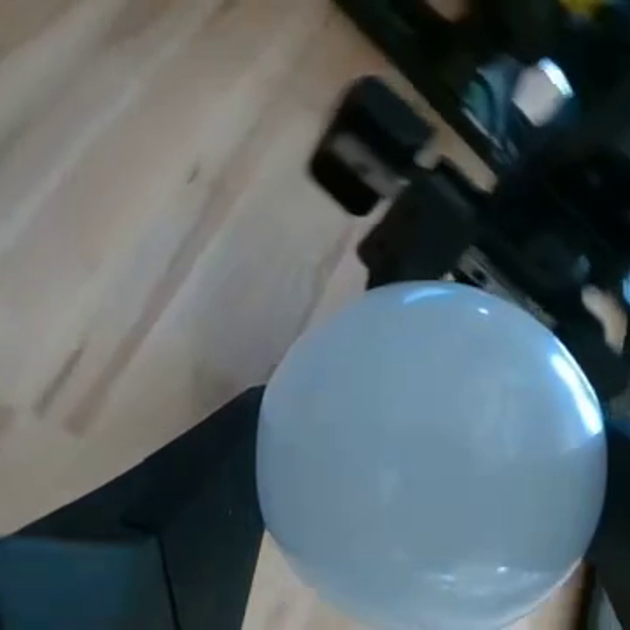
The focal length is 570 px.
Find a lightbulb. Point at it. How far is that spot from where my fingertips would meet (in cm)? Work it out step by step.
Where the fingertips would meet: pixel (422, 413), depth ≈ 10.9 cm
Lightbulb: pixel (433, 447), depth ≈ 7.8 cm
Forward = object depth - fingertip depth = 7.8 - 10.9 = -3.1 cm
Right of the fingertips ≈ -0.2 cm
Down from the fingertips ≈ -0.1 cm
Total distance = √(forward² + right² + down²) = √((-3.1)² + (-0.2)² + (-0.1)²) = 3.1 cm
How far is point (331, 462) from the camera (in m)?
0.08
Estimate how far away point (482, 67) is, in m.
0.52
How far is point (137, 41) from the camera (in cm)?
36.5
